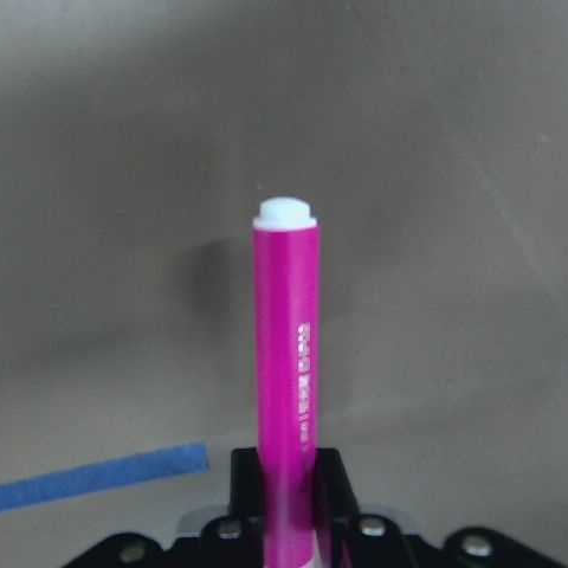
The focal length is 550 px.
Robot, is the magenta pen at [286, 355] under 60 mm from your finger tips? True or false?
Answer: True
